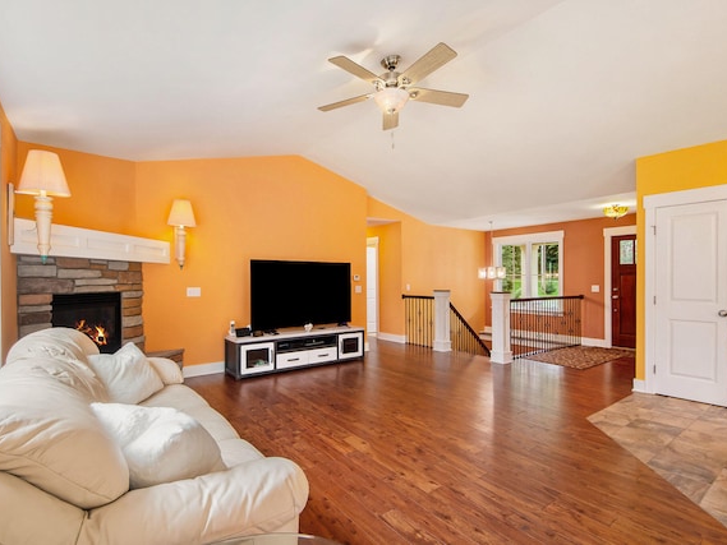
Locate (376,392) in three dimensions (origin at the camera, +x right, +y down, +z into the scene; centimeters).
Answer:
(14, 132, 417)

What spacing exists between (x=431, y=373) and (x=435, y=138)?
9.78ft

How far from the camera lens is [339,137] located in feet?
16.5

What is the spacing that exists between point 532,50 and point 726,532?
3.38 metres

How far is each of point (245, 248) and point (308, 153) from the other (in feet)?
5.62

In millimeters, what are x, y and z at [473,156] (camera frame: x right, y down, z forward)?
(1390, -1478, 4855)

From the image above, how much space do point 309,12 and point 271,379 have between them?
3853 millimetres

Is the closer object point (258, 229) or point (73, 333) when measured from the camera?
point (73, 333)

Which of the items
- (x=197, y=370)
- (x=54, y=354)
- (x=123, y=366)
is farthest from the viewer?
(x=197, y=370)

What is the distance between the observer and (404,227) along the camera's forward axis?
7453 millimetres

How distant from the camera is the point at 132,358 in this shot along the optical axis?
249cm

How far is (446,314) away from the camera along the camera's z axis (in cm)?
642

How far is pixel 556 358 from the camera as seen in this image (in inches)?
236

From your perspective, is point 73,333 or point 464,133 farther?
point 464,133

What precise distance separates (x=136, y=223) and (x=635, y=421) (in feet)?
18.0

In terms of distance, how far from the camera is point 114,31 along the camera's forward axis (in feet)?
6.63

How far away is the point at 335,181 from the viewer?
6111mm

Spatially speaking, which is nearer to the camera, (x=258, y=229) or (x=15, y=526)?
(x=15, y=526)

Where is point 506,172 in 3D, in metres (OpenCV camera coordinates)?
(1.89, -1.32, 5.06)

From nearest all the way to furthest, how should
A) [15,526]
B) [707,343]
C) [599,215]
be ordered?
[15,526] → [707,343] → [599,215]

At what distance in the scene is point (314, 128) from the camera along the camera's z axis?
4463 millimetres

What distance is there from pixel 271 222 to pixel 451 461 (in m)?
3.92

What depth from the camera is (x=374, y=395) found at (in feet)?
13.4
